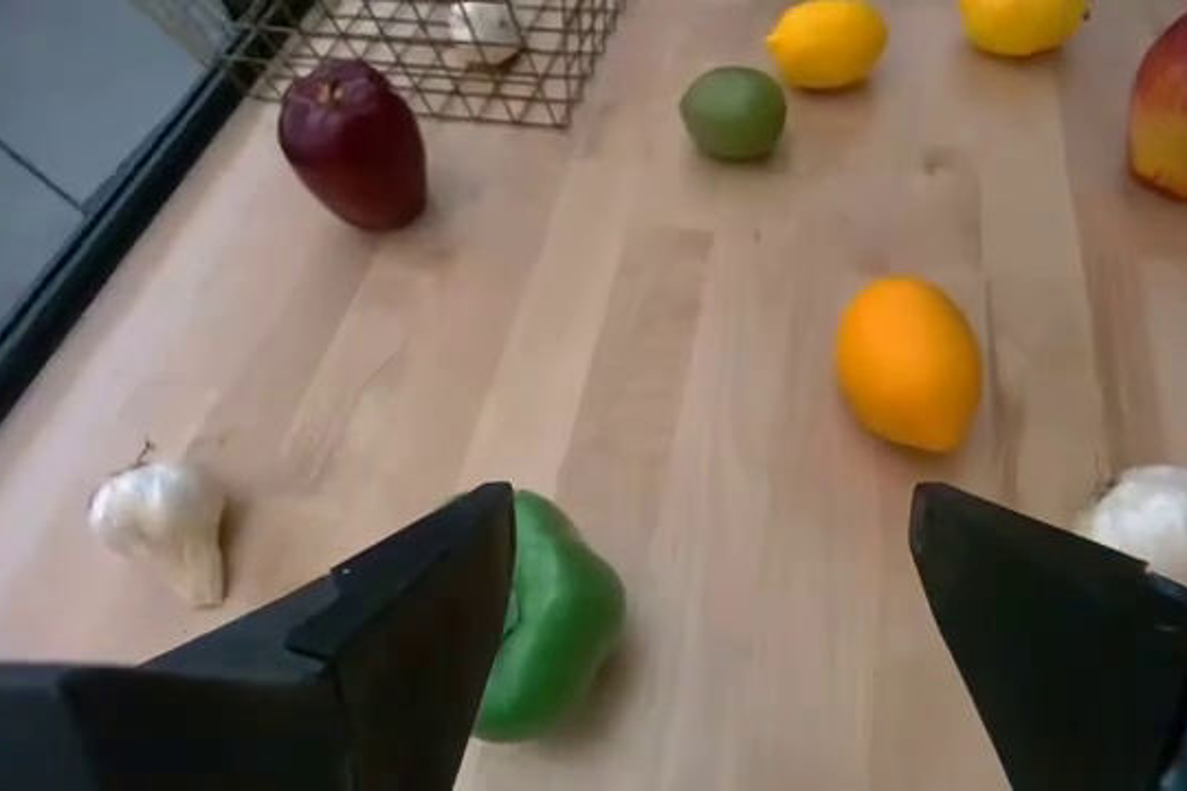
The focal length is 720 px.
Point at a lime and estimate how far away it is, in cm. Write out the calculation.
Position in the image: (733, 110)
Opposite edges: (682, 114), (785, 114)
Size in the image = 785 − 682 = 103 px
True size ≈ 5.7 cm
Depth = focal length × true size ÷ size in the image = 720 × 5.7 ÷ 103 = 39.8 cm
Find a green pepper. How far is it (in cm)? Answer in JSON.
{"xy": [546, 627], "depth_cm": 21.4}
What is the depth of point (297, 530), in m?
0.32
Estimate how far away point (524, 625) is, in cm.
21.4
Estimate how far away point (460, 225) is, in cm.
41.0
